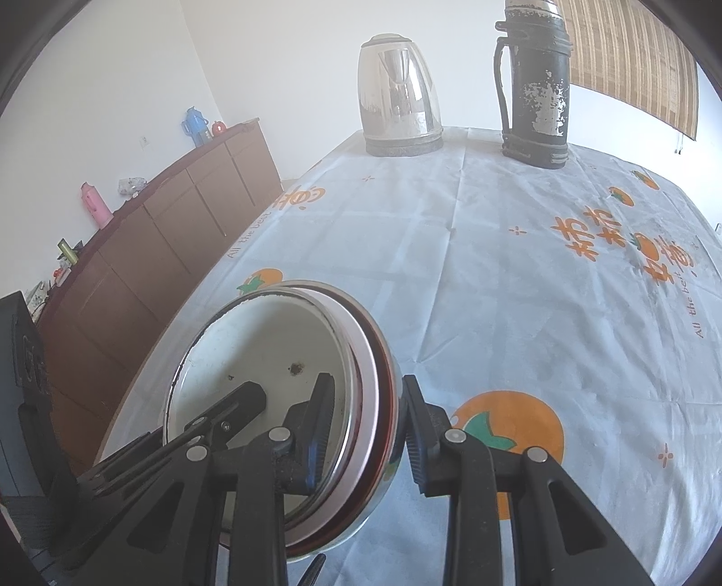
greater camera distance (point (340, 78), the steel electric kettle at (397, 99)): point (340, 78)
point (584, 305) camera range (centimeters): 19.4
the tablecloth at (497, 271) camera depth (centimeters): 23.9
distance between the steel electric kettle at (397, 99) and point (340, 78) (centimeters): 156.0
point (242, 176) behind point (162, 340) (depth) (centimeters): 159.6
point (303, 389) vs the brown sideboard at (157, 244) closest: point (303, 389)
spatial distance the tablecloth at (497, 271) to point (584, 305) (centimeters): 9.4
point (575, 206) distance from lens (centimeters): 28.2
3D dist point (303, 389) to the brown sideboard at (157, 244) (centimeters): 183.2
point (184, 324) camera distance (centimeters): 27.9
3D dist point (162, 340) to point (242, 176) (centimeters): 207.0
